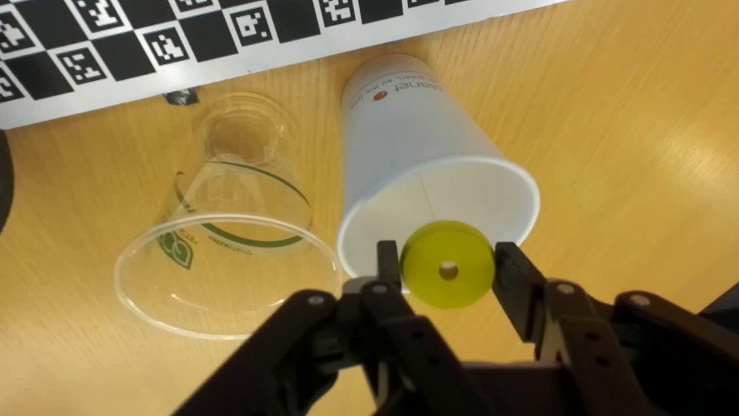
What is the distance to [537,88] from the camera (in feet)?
0.868

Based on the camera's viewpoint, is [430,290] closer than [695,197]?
Yes

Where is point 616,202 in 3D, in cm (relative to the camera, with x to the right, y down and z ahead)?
(21.0, -0.7, 36.3)

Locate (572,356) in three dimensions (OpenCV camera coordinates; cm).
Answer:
(4.3, 3.1, 9.0)

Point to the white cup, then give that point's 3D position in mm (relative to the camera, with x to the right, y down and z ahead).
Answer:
[398, 121], at (11, -38, 179)

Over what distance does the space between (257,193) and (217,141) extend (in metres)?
0.062

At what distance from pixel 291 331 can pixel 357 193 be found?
0.226 ft

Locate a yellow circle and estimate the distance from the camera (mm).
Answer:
[448, 289], 162 mm

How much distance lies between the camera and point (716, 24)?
0.825 ft

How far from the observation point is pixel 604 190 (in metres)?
0.349

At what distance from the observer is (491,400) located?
8.6 centimetres

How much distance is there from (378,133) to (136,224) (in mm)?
206

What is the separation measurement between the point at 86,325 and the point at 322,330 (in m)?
0.360

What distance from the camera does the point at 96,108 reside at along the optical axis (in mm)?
206

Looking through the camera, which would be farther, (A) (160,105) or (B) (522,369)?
(A) (160,105)

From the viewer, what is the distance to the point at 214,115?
238mm

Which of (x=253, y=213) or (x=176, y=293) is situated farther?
(x=176, y=293)

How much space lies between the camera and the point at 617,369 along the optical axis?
86mm

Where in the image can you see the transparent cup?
(249, 237)

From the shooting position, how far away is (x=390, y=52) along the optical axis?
0.232 metres
